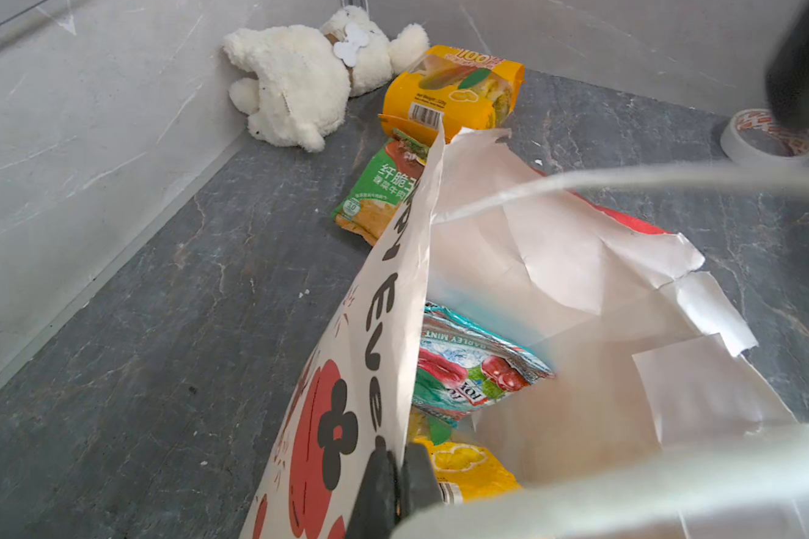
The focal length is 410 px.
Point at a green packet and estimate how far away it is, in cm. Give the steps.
Location: (382, 189)
Endpoints: (352, 231), (409, 150)
Size in the image = √((409 − 352)² + (231 − 150)²) = 99 px
True size ≈ 11.5 cm
Depth = focal length × true size ÷ size in the image = 410 × 11.5 ÷ 99 = 47.6 cm
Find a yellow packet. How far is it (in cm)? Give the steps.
Location: (459, 90)
Endpoints: (392, 84), (508, 114)
Size in the image = √((508 − 392)² + (114 − 84)²) = 120 px
True size ≈ 15.5 cm
Depth = focal length × true size ÷ size in the image = 410 × 15.5 ÷ 120 = 53.0 cm
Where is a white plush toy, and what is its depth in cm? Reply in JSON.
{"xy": [312, 67], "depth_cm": 51.8}
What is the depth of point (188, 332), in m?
0.420
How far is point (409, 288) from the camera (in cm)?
11.2
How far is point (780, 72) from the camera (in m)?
0.075
